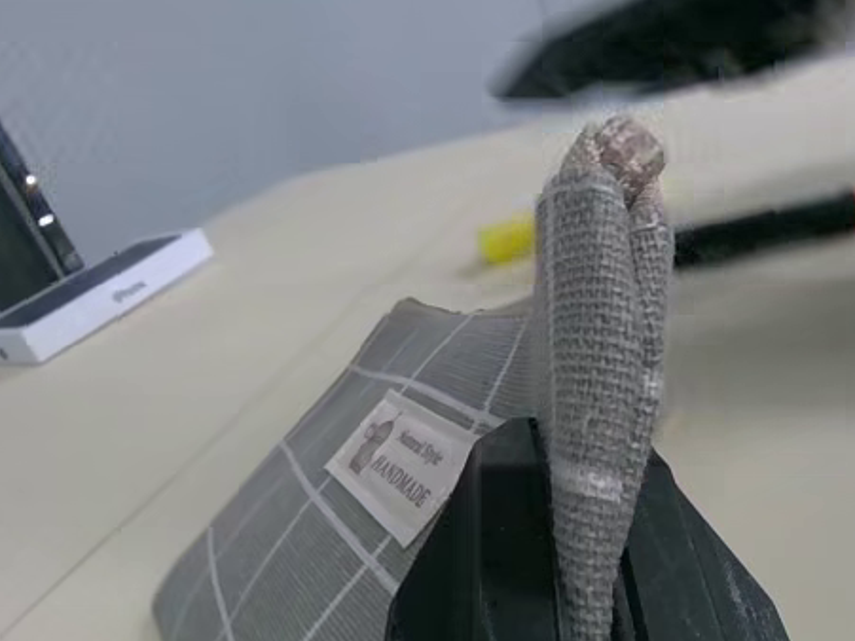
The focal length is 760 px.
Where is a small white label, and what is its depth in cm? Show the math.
Location: (402, 459)
Opposite edges: (366, 508), (439, 418)
Span in the image = √((439 − 366)² + (508 − 418)²) = 116 px
True span ≈ 2.4 cm
Depth = focal length × true span / span in the image = 760 × 2.4 / 116 = 15.7 cm
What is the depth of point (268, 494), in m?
0.20
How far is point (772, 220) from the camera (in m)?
0.32
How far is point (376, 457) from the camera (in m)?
0.16
